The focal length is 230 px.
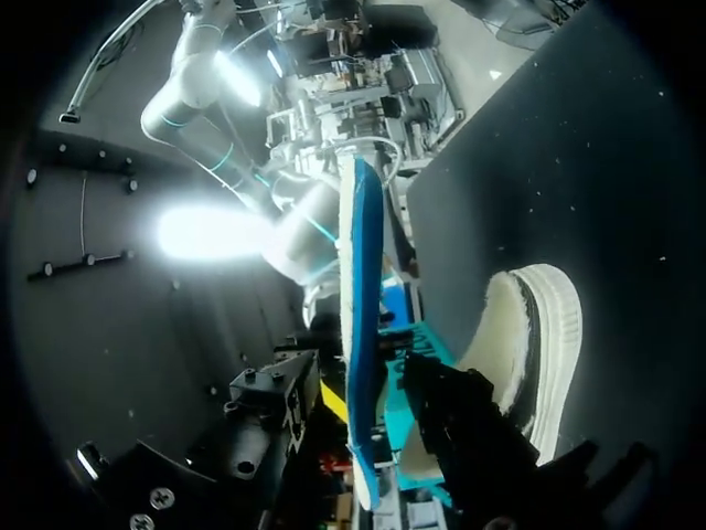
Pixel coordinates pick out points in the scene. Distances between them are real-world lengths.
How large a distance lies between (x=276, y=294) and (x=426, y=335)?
4.705 metres

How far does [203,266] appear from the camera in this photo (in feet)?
8.924

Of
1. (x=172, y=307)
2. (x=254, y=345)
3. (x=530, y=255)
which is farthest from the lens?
(x=254, y=345)

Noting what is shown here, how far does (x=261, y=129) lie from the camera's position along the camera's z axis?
4.273 meters

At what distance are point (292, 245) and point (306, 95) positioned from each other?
1.769 m

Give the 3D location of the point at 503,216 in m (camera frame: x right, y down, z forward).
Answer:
(0.139, -0.053, 0.190)

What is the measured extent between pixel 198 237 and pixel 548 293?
2.928 metres

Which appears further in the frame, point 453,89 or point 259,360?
point 259,360

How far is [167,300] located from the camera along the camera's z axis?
6.584 feet

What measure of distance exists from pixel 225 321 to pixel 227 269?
829mm

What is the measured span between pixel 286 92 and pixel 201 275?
4.929 m

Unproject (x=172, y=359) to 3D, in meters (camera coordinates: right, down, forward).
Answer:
(-2.148, 1.000, 1.892)

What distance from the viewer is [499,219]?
0.658 ft

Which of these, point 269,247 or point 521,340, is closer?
point 521,340

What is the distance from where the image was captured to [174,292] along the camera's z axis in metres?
2.144

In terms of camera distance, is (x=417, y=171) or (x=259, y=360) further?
(x=259, y=360)

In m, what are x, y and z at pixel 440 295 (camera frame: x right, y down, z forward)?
(0.176, 0.051, 0.487)

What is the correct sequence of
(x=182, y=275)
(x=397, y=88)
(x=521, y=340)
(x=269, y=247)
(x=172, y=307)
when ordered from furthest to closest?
(x=182, y=275) > (x=172, y=307) > (x=397, y=88) > (x=269, y=247) > (x=521, y=340)

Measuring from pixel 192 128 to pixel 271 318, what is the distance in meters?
4.597

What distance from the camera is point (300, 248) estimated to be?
13.44 inches

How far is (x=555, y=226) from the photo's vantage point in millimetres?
120

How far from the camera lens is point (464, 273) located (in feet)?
1.068

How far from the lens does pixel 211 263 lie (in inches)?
114.05
